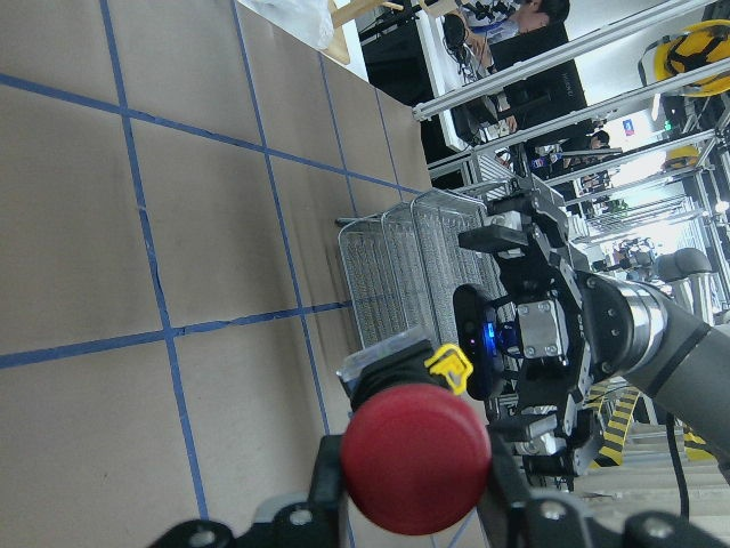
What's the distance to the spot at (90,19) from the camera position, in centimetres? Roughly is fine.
about 54 cm
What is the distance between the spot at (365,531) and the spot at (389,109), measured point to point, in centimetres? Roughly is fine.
about 123 cm
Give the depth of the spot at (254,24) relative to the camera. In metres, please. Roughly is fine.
about 0.82 m
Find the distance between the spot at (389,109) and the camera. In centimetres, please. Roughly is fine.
about 125 cm
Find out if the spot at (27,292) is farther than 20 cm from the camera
yes
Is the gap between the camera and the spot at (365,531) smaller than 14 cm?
yes
